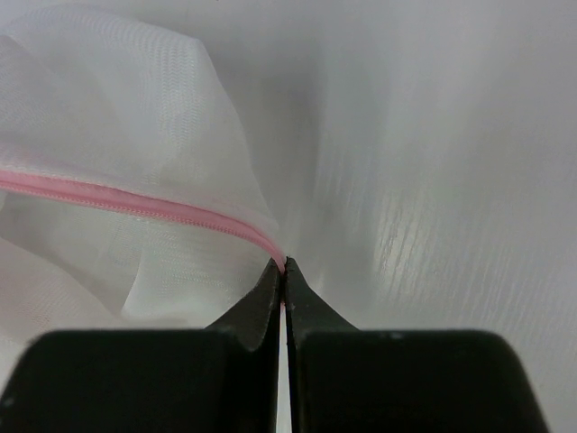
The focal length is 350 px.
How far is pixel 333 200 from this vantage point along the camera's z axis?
0.562 feet

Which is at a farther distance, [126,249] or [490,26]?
[126,249]

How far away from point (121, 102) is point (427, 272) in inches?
6.53

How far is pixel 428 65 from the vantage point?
158 millimetres

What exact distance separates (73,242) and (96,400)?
18.7 cm

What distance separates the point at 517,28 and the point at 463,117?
4.2 centimetres

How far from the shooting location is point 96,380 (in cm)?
3.1

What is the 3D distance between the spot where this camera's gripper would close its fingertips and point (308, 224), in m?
0.03

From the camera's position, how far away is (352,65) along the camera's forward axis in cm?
16.4

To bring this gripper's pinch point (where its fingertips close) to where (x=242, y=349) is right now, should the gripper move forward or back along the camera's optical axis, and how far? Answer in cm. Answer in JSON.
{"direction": "back", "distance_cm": 10.7}

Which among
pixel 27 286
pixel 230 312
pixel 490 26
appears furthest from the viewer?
pixel 27 286

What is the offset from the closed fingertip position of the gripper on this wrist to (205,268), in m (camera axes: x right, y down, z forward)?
(-0.034, 0.002, 0.007)

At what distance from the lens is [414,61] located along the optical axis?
6.26 inches

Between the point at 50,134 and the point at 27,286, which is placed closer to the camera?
the point at 50,134

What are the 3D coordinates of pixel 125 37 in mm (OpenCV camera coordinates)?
(-73, -81, 157)

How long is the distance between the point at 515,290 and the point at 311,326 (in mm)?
128

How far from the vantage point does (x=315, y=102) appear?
168 mm

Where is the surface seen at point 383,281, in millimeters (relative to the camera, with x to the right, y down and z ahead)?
(47, 31, 171)

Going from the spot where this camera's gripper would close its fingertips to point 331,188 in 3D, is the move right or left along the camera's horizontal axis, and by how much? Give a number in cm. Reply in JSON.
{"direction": "right", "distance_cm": 2.3}

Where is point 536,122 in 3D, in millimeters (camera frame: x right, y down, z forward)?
(109, -42, 153)

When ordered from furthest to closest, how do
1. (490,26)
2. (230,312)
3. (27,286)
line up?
(27,286), (490,26), (230,312)

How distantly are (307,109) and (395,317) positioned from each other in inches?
4.31

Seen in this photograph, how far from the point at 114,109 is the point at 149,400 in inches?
6.56

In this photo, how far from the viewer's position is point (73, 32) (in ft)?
0.53

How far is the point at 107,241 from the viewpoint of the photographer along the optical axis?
7.36 inches

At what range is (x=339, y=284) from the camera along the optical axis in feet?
0.57
